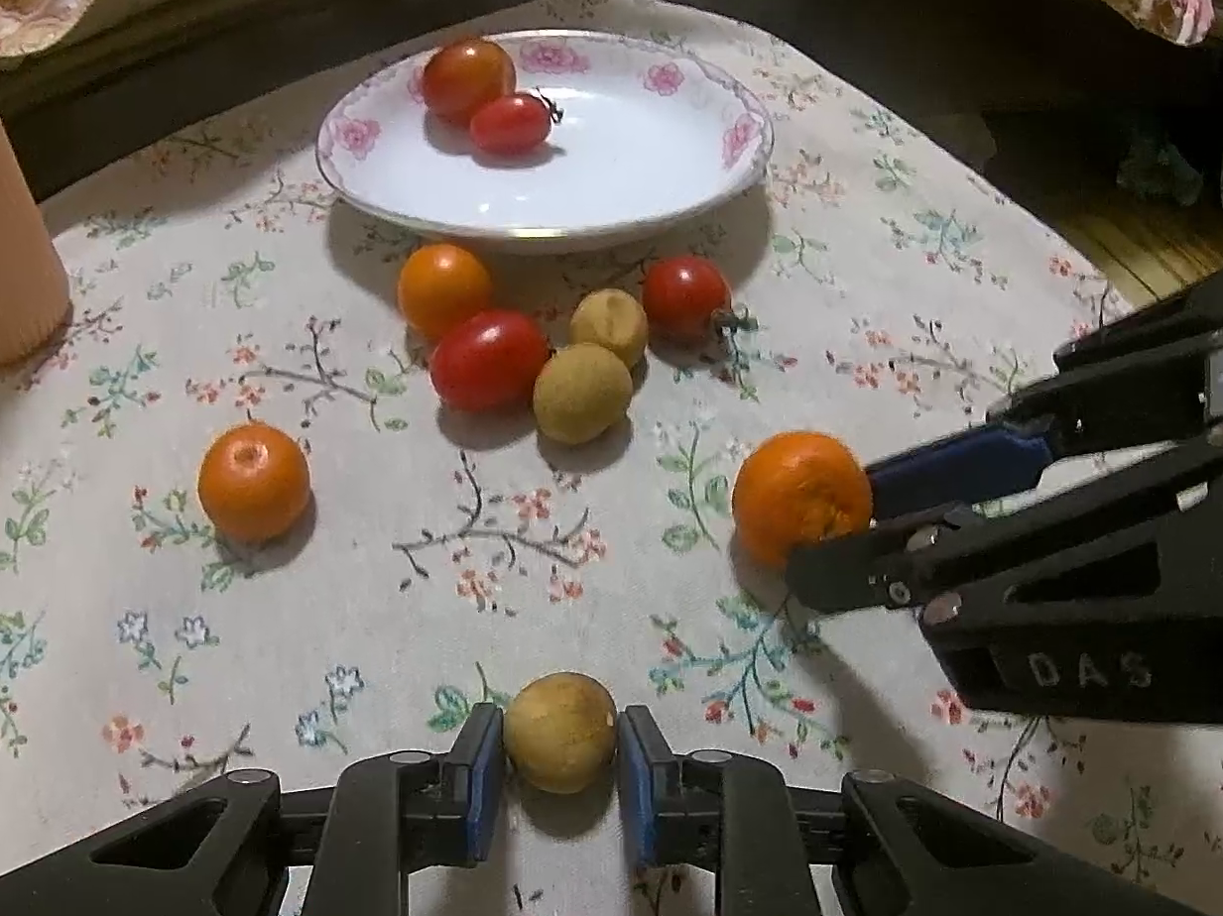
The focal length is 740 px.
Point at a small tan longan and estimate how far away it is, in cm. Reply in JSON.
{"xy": [561, 744], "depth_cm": 14.1}
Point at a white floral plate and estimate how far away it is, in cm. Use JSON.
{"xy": [626, 180], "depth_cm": 27.8}
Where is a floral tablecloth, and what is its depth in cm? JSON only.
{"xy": [70, 636], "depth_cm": 17.9}
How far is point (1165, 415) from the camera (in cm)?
11.9
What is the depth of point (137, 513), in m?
0.202
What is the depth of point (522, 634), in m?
0.187
